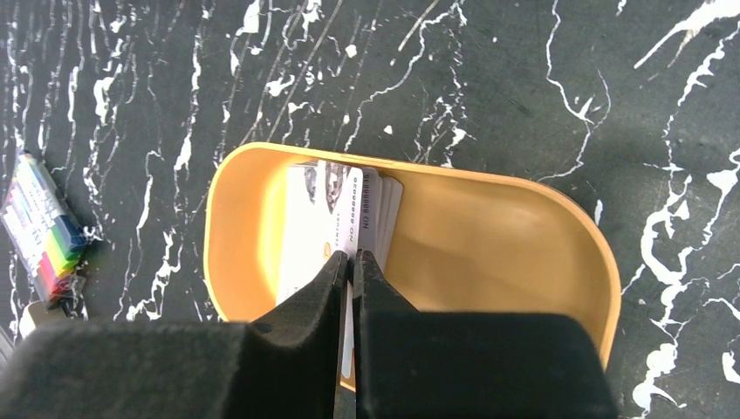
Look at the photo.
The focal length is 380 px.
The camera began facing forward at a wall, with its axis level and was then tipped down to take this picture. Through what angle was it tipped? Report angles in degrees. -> Approximately 60°
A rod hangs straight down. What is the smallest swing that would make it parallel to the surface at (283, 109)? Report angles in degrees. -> Approximately 90°
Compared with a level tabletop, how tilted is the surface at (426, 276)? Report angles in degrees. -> Approximately 1°
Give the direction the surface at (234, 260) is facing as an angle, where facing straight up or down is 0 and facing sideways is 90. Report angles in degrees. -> Approximately 78°
